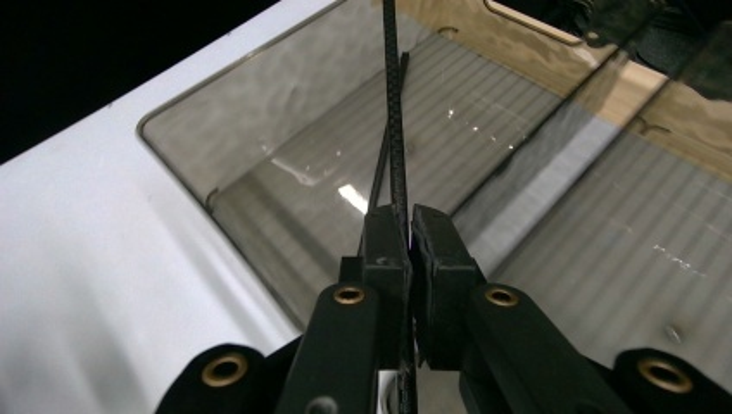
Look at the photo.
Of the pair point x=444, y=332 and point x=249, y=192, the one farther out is point x=249, y=192.
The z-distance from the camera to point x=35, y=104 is thirty-four centimetres.
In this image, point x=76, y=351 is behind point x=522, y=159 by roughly four centimetres.
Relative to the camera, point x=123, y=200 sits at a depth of twenty-seven centimetres.
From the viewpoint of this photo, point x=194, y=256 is twenty-four centimetres away.
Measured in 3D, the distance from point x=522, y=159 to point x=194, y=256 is twenty centimetres.
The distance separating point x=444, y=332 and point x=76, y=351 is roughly twenty-four centimetres.
